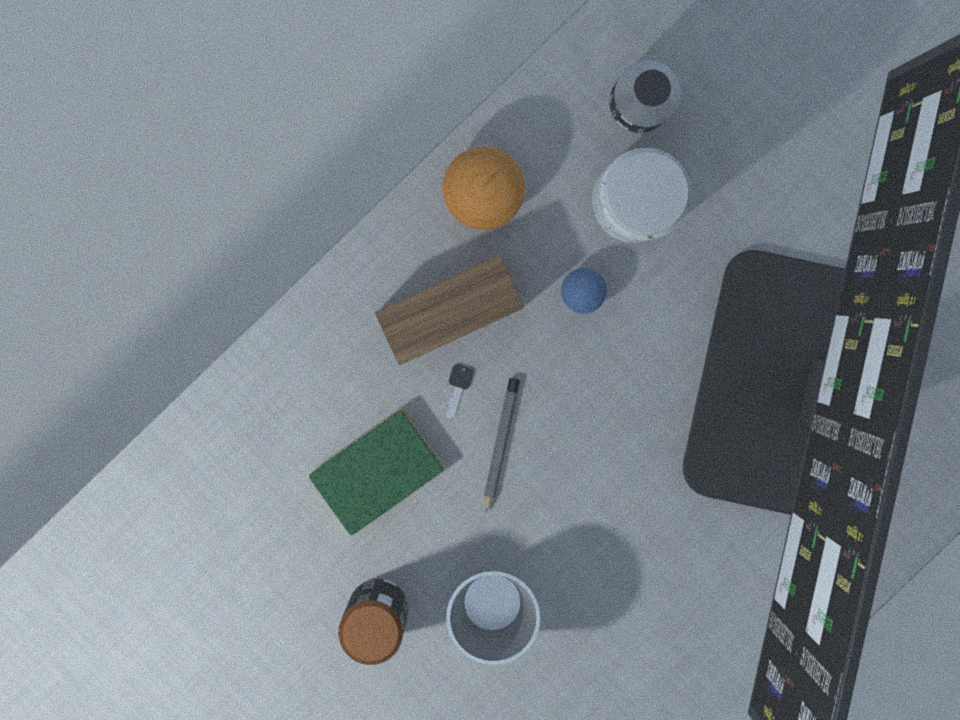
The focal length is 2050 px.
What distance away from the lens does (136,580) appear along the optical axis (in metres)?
1.80

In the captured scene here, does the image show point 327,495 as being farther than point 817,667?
Yes

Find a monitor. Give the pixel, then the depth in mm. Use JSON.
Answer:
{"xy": [837, 395], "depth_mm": 1576}

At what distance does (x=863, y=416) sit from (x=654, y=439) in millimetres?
358

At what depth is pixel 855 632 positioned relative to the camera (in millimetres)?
1342

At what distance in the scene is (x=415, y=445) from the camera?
69.70 inches

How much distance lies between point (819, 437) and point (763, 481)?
7.06 inches

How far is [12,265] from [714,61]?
1106 millimetres

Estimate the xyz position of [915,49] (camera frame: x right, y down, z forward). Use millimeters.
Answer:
(379, -270, 1783)

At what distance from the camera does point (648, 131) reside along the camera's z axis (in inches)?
69.42

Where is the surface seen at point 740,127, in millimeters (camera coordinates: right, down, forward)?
(227, -203, 1785)

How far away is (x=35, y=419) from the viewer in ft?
8.38

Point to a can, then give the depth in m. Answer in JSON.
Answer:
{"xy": [373, 622], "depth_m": 1.665}

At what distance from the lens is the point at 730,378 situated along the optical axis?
1.78 m

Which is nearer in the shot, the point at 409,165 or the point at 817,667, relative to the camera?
the point at 817,667

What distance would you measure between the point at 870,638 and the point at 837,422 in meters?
1.08

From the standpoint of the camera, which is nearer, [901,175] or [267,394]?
[901,175]

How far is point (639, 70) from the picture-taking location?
5.494ft

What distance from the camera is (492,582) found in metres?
1.79
